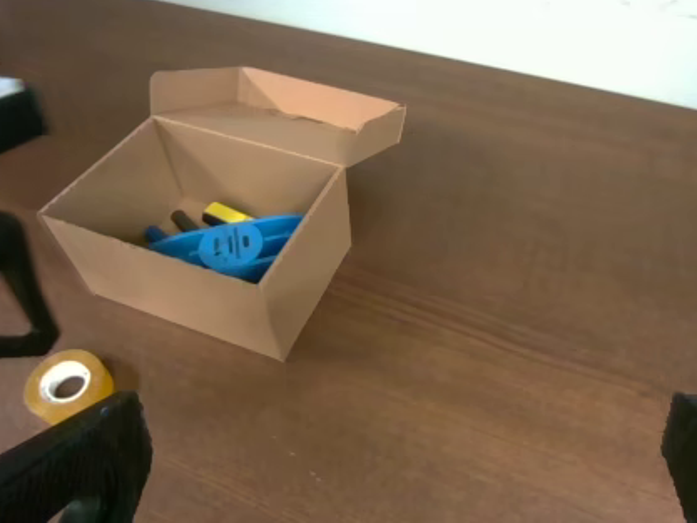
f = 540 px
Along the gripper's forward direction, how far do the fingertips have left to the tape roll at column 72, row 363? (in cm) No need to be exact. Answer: Approximately 26 centimetres
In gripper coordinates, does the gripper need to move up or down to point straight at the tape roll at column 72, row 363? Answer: Down
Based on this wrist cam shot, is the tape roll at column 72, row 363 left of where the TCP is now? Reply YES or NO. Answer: YES
